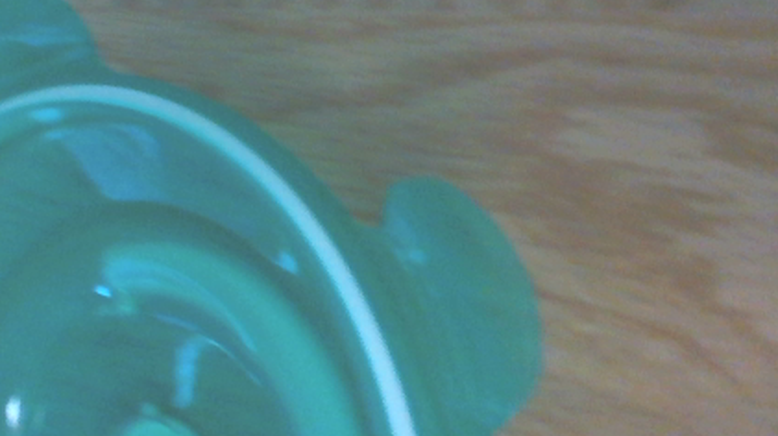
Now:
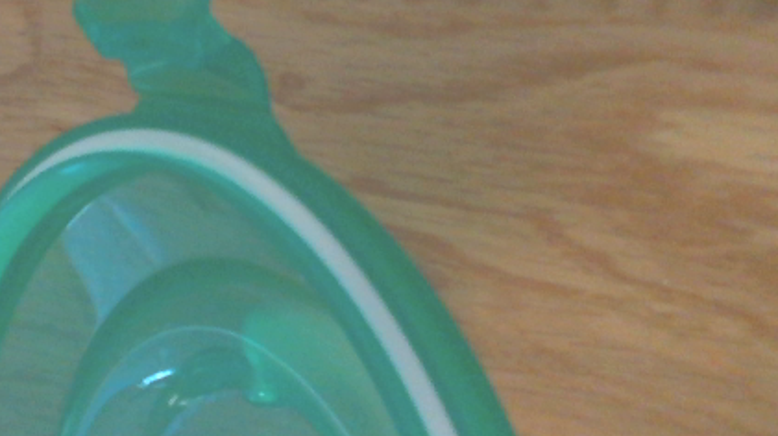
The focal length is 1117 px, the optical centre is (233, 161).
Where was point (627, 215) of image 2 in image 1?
[535, 219]
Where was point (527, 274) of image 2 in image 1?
hidden
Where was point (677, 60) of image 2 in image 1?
[581, 56]
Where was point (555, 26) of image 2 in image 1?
[462, 26]
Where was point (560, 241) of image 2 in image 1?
[469, 248]
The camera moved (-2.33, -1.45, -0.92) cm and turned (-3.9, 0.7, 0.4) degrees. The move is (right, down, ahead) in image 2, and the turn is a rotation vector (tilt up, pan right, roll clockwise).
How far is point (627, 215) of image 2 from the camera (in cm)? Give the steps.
In image 1: (535, 219)
Lens distortion: small
Without the rotation = (535, 219) rotated by (3.9, -0.7, -0.4) degrees = (520, 141)
Disparity in x = 520 − 627 = -107 px
Pixels from centre = 520 − 233 = 287 px
Depth = (focal length × move right − pixels from centre × move ahead) / disparity = (1117 × (-2.33) − 287 × (-0.92)) / (-107) = (-2602.61 − (-264.04)) / (-107) = -2338.57 / (-107) = 21.9 cm
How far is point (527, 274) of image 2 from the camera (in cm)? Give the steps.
In image 1: hidden, so can't triangulate
Estimated depth ≈ 23.6 cm
